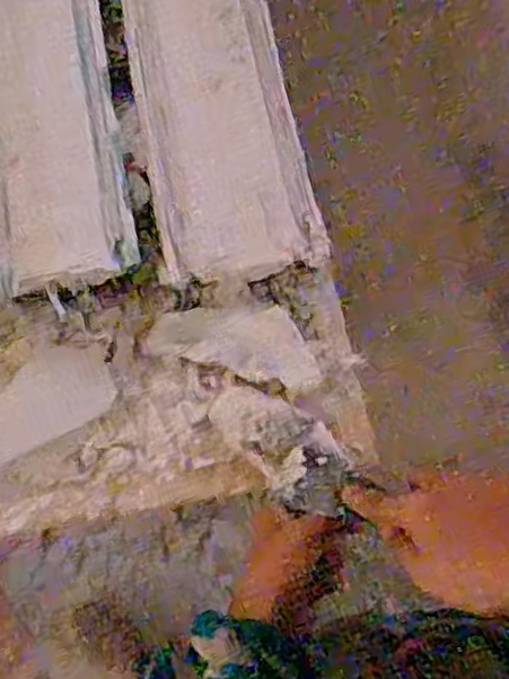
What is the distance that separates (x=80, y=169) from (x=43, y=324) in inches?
4.64

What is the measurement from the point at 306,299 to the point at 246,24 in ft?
0.796

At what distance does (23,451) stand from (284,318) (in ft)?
0.684

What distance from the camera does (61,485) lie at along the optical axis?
1.730 ft

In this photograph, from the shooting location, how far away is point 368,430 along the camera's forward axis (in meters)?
0.543

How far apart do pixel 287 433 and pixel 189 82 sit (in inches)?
11.35

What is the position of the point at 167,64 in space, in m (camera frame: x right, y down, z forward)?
(-0.070, -0.220, 0.612)

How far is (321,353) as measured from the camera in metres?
0.554

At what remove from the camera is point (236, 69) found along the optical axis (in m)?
0.611

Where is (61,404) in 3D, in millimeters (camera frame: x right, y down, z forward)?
(-138, 46, 542)

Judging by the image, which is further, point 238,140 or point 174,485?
point 238,140

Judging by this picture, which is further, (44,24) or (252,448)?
(44,24)

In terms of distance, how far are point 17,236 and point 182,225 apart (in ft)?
0.389

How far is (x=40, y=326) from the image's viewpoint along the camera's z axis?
554 mm

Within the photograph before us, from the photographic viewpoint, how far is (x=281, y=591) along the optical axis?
44.4 centimetres

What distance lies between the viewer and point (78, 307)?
53.7cm

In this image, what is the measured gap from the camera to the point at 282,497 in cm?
50.5

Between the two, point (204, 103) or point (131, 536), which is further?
point (204, 103)

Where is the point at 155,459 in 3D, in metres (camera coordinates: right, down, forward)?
(-0.070, 0.084, 0.536)

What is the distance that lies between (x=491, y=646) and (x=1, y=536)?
32.3 cm

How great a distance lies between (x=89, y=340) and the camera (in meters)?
0.544
